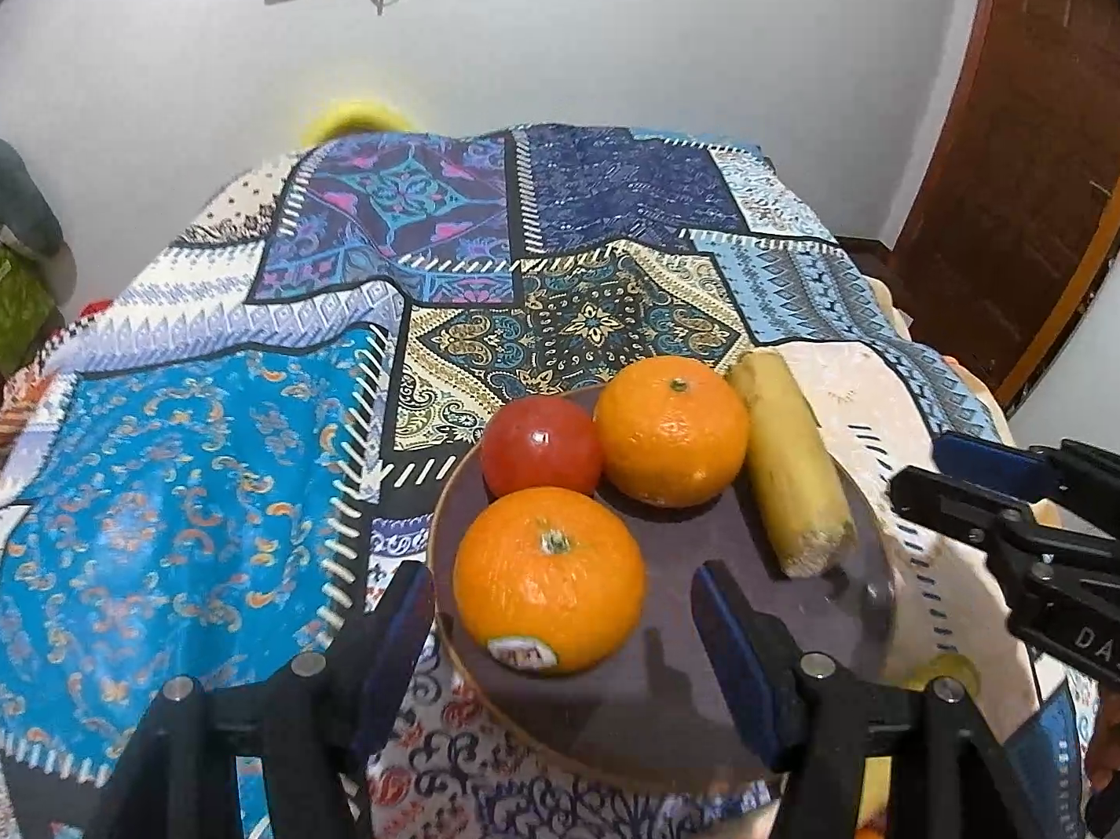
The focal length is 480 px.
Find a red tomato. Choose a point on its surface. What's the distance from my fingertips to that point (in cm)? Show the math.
Where the fingertips would meet: pixel (565, 570), depth ≈ 13.1 cm
Red tomato: pixel (540, 447), depth ≈ 17.4 cm
Forward = object depth - fingertip depth = 17.4 - 13.1 = 4.3 cm
Right of the fingertips ≈ -0.9 cm
Down from the fingertips ≈ -3.4 cm
Distance = √(forward² + right² + down²) = √(4.3² + (-0.9)² + (-3.4)²) = 5.6 cm
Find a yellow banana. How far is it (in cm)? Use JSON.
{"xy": [791, 465], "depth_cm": 18.0}
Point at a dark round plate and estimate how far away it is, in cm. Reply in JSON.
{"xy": [671, 684], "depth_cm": 15.3}
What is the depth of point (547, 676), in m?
0.149
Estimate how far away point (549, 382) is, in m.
0.265
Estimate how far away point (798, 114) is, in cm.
114.3
